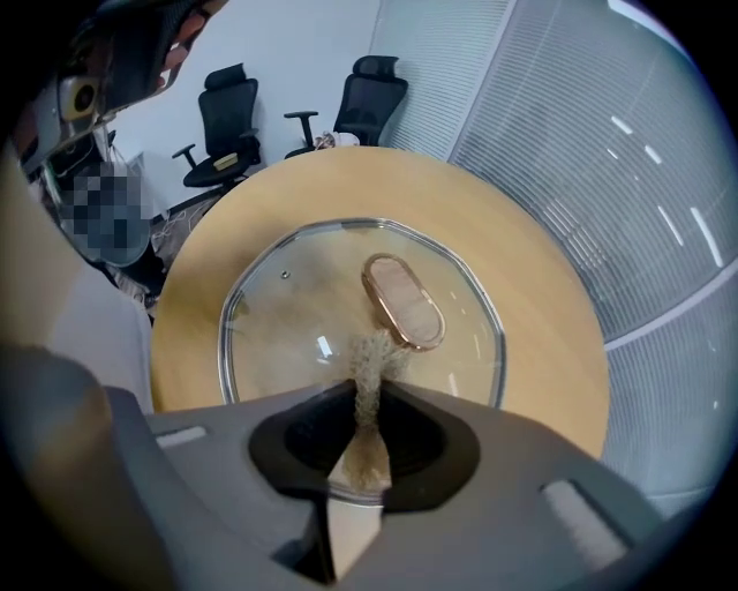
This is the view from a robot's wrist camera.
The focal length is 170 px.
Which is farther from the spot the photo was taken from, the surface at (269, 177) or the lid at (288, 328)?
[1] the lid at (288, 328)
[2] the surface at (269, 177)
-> 2
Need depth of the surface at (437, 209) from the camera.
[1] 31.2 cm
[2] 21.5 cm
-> 1
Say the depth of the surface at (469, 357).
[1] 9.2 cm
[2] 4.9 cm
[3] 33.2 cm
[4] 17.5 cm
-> 4
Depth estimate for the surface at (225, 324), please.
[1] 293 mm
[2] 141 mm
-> 2
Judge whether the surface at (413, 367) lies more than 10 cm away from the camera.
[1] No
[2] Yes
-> 2
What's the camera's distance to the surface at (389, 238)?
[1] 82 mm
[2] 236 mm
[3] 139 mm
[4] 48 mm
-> 2
